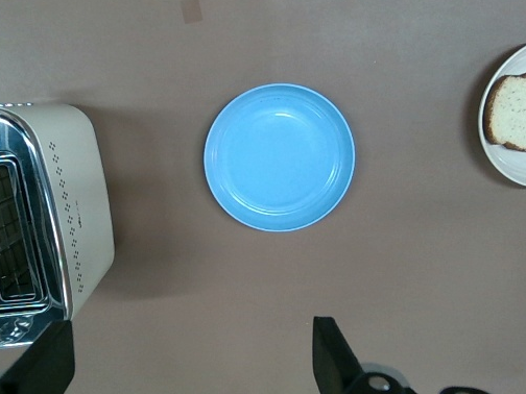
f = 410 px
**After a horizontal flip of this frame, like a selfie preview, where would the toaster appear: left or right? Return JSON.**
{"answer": "right"}

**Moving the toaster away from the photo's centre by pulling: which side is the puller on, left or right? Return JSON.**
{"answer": "left"}

